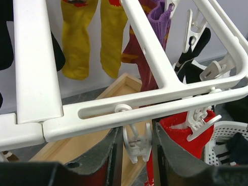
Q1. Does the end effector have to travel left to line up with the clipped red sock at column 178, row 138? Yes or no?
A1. no

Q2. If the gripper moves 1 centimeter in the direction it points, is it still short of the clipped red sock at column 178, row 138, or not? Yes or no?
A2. yes

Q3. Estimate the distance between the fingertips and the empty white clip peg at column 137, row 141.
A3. 1.1 centimeters

